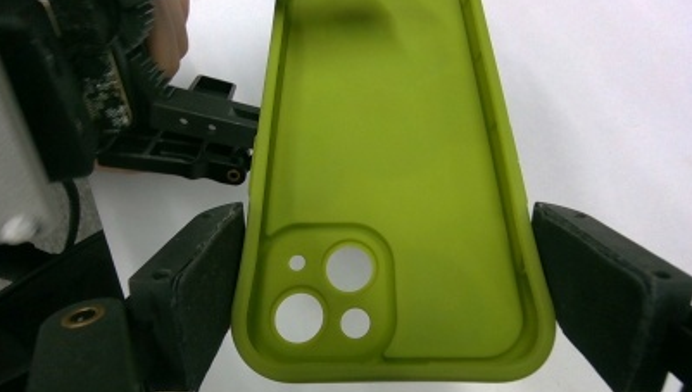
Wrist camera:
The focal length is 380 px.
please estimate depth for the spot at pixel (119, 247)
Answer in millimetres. ~236 mm
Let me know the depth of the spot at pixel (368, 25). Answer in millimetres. ~139 mm
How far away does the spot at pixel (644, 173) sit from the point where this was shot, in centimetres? ~23.0 cm
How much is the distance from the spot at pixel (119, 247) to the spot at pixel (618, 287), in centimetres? ~25.6 cm
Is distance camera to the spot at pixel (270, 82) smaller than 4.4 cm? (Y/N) N
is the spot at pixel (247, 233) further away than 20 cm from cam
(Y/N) N
